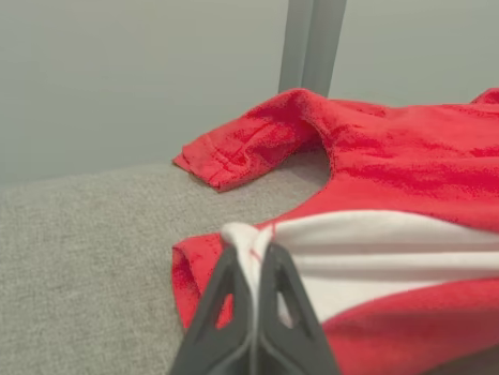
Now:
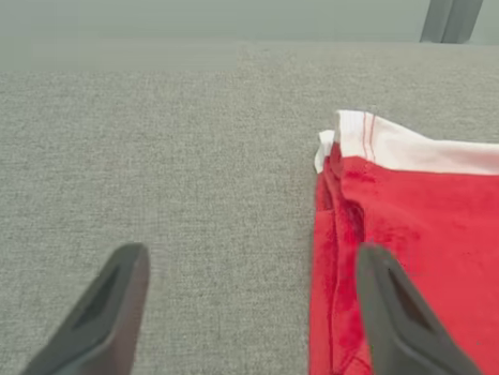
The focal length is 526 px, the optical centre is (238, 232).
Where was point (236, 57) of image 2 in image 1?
[50, 238]
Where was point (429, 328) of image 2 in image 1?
on the gripper
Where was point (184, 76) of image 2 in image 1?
out of view
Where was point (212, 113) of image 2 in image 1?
out of view
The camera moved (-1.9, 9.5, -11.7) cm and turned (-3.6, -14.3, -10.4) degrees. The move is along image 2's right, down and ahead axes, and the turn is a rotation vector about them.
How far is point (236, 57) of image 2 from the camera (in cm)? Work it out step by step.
In image 1: (50, 238)
Lens distortion: small
With the camera's turn undone = (50, 238) rotated by (3.6, 14.3, 10.4) degrees = (192, 185)
Shift in y = 185 − 57 = 128 px
Pixels from centre = 185 − 232 = -47 px
Depth = (focal length × move down − pixels from centre × move ahead) ÷ shift = (526 × 9.5 − (-47) × (-11.7)) ÷ 128 = (4997 − 549.9) ÷ 128 = 4447.1 ÷ 128 = 34.7 cm
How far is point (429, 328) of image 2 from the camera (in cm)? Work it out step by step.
In image 1: it moves with the camera, so can't triangulate
Estimated depth ≈ 8.4 cm
